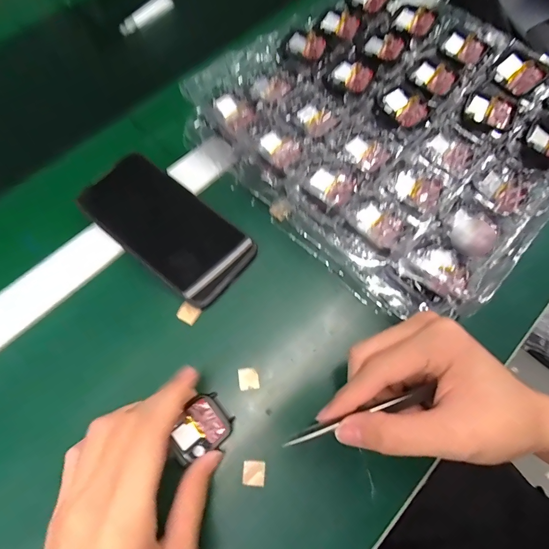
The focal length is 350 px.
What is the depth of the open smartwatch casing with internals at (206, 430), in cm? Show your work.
Edge pixels: (177, 460), (234, 416)
True span parallel to the image plane ≈ 5.2 cm
Span in pixels = sqrt((234 - 177)^2 + (460 - 416)^2) = 72 px
Depth = focal length * true span / span in pixels = 350 * 5.2 / 72 = 25.3 cm
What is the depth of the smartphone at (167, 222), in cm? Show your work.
Edge pixels: (104, 175), (233, 281)
True span parallel to the image plane ≈ 14.6 cm
Span in pixels = sqrt((233 - 104)^2 + (281 - 175)^2) = 167 px
Depth = focal length * true span / span in pixels = 350 * 14.6 / 167 = 30.6 cm
